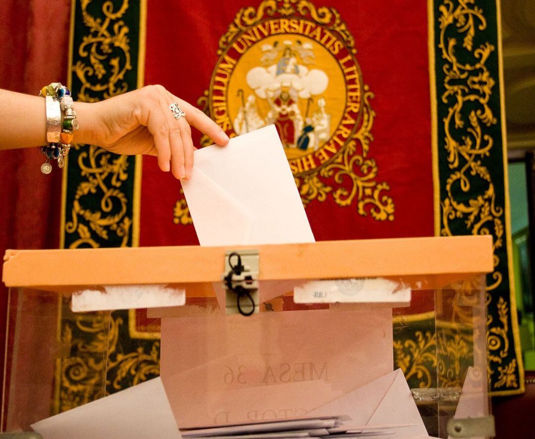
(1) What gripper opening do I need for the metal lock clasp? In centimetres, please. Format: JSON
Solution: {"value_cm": 3.4}
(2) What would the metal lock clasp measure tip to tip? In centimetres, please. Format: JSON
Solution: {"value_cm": 6.2}
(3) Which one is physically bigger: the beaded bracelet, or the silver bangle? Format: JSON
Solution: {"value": "beaded bracelet"}
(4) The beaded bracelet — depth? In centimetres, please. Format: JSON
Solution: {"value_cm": 100.6}
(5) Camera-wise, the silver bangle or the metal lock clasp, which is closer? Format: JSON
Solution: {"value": "metal lock clasp"}
